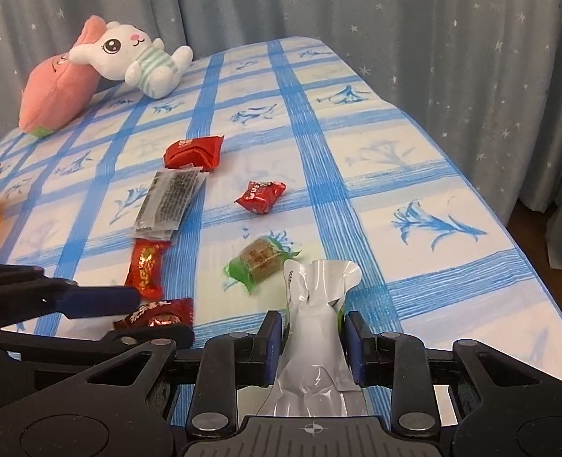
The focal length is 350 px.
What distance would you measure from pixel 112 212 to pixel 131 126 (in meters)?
0.195

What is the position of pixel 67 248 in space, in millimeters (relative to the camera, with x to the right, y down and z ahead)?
(-198, 17, 283)

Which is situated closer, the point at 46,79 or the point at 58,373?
the point at 58,373

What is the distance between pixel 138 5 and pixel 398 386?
2.559 ft

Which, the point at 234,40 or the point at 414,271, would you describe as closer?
the point at 414,271

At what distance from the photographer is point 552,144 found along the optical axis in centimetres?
93.4

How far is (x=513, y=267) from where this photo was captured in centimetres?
18.3

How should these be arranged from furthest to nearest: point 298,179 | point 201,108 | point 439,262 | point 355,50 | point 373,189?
point 355,50 > point 201,108 > point 298,179 > point 373,189 > point 439,262

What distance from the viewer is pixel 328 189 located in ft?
0.898

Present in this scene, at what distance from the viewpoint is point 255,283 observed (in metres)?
0.217

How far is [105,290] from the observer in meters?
0.182

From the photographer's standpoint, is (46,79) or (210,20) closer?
(46,79)

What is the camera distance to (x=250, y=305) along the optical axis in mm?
207

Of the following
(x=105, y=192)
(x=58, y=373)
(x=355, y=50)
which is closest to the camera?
(x=58, y=373)

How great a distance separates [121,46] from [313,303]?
503 mm

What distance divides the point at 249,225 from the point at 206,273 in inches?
1.97

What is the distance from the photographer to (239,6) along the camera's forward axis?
63.1 centimetres

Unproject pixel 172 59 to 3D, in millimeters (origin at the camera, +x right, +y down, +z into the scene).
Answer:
(-179, -269, 503)

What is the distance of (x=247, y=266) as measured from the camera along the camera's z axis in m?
0.214

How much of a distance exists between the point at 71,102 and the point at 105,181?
0.288 meters

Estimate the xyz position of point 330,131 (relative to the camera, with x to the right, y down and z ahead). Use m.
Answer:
(0.048, -0.096, 0.338)

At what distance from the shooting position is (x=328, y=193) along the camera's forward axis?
27.0 cm

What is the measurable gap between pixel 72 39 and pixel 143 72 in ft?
1.378
